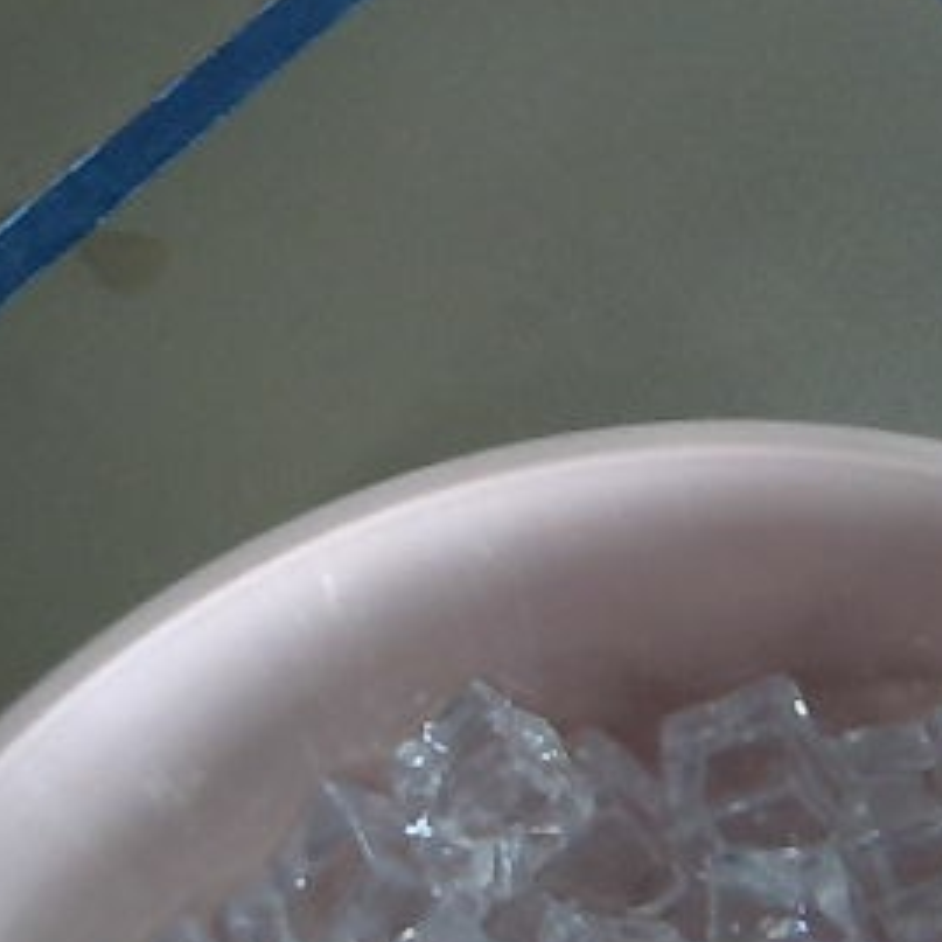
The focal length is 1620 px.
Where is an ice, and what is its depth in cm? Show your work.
Position in the image: (740, 758)
Edges: (671, 801), (823, 750)
Size in the image = sqrt((823 - 671)^2 + (801 - 750)^2) = 160 px
Actual size: about 2.1 cm
Depth = focal length * actual size / size in the image = 1620 * 2.1 / 160 = 21.3 cm
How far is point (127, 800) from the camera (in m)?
0.180
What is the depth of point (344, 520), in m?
0.155
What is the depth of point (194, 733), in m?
0.180
